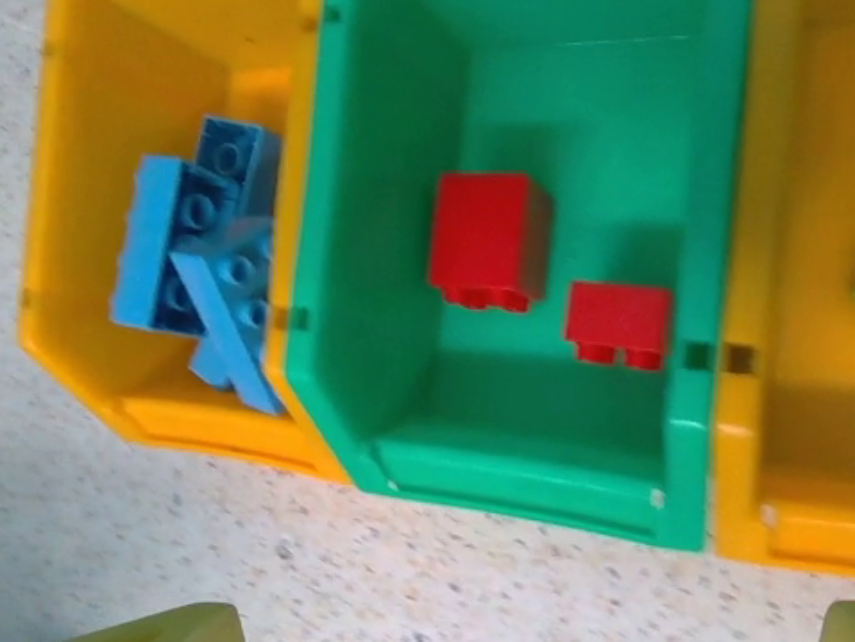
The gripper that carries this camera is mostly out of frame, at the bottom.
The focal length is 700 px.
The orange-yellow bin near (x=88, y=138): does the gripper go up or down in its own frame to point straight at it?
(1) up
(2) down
1

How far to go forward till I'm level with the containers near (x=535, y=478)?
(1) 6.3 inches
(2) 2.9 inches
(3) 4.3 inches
3

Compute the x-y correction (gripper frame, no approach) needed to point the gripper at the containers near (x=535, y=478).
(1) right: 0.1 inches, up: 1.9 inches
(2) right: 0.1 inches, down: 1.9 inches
2

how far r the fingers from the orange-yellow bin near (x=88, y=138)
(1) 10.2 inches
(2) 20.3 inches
1

